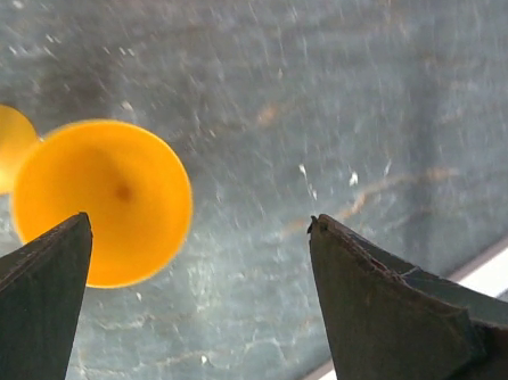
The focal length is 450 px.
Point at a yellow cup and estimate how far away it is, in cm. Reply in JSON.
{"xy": [109, 170], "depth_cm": 29.6}
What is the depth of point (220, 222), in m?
0.384
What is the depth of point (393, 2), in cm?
39.7
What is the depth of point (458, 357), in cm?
6.4
